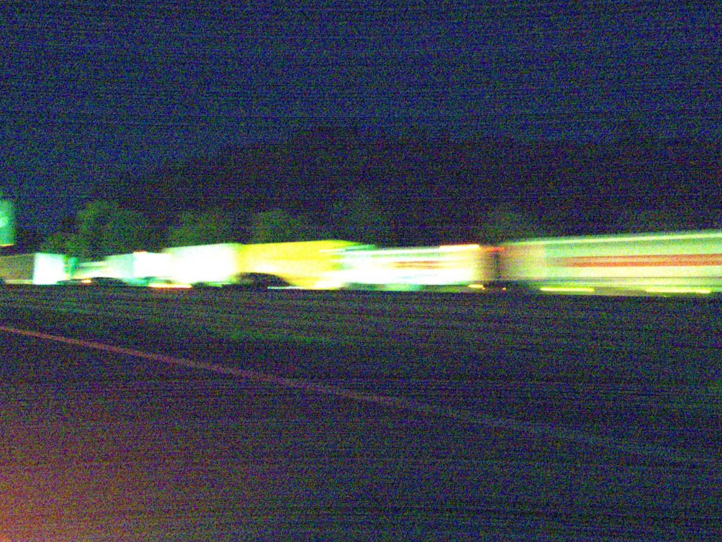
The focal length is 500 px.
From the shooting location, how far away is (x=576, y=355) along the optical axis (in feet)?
19.3

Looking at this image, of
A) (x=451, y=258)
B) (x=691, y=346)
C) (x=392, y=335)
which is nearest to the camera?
(x=691, y=346)

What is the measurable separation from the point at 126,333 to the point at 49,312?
462 cm

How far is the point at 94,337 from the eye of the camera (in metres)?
11.1

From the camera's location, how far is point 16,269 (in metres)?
47.3

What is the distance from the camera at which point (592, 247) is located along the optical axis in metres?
16.9

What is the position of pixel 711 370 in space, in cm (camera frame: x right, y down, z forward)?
(346, 96, 524)

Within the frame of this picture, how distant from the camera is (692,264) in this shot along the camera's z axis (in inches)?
601

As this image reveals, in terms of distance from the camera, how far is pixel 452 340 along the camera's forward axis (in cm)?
695

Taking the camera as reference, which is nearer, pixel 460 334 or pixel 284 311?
pixel 460 334

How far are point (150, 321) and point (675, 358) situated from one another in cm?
1086

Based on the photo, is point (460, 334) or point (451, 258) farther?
point (451, 258)

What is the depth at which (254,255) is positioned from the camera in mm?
31481

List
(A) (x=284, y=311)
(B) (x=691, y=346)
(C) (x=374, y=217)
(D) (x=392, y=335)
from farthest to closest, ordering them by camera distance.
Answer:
(C) (x=374, y=217) → (A) (x=284, y=311) → (D) (x=392, y=335) → (B) (x=691, y=346)

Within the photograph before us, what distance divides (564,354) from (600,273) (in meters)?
12.0

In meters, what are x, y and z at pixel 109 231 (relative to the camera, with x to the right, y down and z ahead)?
(-31.03, -4.80, 59.69)

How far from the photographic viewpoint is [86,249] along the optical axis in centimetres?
6426

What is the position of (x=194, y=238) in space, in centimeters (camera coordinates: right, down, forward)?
(-1809, -346, 5319)

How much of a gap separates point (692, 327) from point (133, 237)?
209 feet

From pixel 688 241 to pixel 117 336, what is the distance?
1597 centimetres

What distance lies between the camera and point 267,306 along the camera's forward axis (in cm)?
911

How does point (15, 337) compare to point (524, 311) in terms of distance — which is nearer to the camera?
point (524, 311)

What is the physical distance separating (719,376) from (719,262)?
11.8 meters
